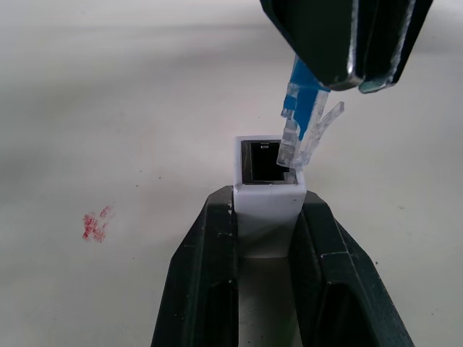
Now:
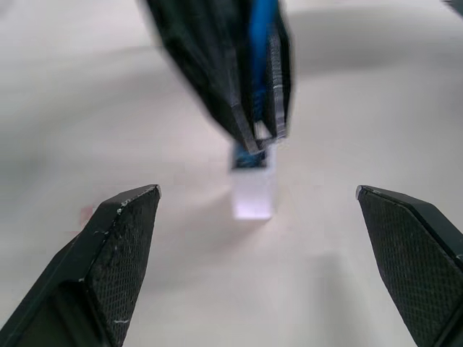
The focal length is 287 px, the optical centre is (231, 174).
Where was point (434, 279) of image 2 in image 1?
on the gripper
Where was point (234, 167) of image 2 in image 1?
moved
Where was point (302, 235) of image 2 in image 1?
hidden
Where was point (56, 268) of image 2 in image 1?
on the gripper
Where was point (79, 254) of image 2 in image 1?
on the gripper
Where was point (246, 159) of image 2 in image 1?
moved
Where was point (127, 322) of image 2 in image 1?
on the gripper
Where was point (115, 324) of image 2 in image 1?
on the gripper
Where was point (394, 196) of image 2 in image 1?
on the gripper
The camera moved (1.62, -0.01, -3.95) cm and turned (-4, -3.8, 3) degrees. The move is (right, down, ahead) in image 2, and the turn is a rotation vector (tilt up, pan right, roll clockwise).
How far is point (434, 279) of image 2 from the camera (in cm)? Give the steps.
In image 1: it moves with the camera, so can't triangulate
Estimated depth: about 6.3 cm
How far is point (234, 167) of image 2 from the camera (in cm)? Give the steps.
In image 1: it moved, so can't triangulate
Estimated depth: about 11.2 cm
